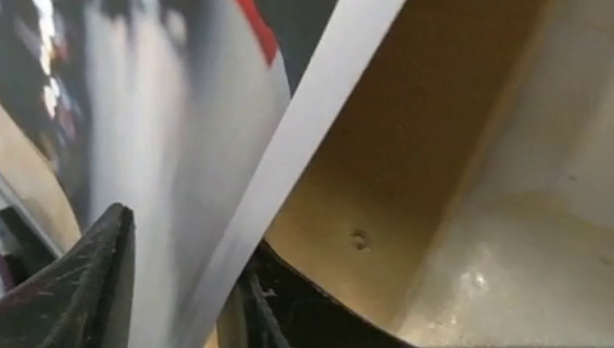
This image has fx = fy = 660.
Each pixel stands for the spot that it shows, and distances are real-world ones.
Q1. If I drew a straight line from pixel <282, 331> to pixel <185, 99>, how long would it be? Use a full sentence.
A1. A straight line from pixel <282, 331> to pixel <185, 99> would be 0.095 meters long.

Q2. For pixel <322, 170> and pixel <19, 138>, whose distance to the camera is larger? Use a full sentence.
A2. Comparing pixel <19, 138> and pixel <322, 170>, the more distant object is pixel <19, 138>.

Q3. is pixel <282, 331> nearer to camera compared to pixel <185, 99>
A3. Yes

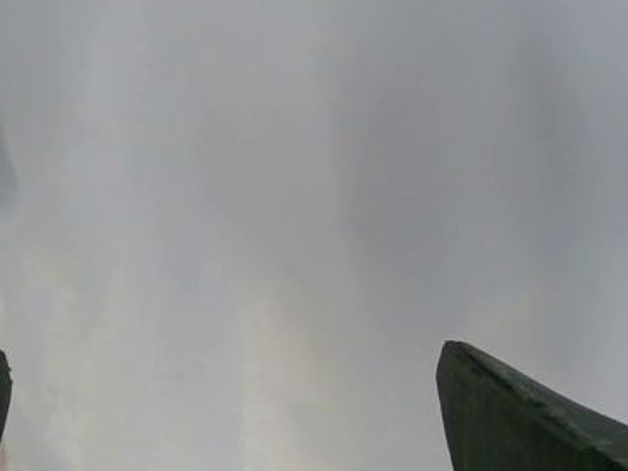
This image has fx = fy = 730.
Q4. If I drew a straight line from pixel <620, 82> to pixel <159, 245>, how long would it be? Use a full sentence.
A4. A straight line from pixel <620, 82> to pixel <159, 245> would be 0.185 meters long.

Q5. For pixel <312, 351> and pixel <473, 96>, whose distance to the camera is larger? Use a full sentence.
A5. Comparing pixel <473, 96> and pixel <312, 351>, the more distant object is pixel <312, 351>.

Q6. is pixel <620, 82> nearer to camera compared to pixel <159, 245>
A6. Yes

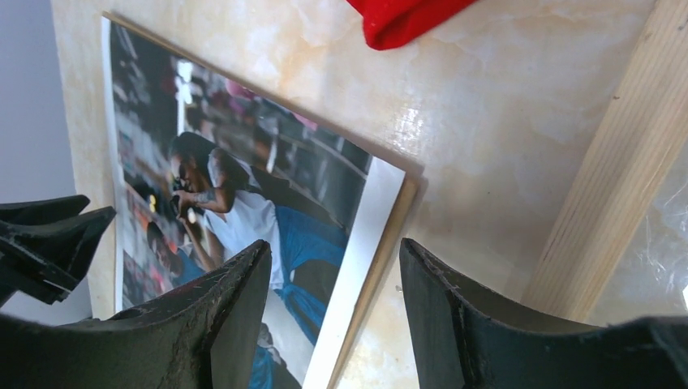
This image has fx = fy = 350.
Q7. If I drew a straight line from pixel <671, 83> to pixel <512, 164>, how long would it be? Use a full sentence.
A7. A straight line from pixel <671, 83> to pixel <512, 164> would be 0.046 meters long.

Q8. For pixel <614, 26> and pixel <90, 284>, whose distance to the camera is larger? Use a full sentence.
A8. Comparing pixel <90, 284> and pixel <614, 26>, the more distant object is pixel <90, 284>.

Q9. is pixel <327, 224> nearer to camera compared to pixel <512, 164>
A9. No

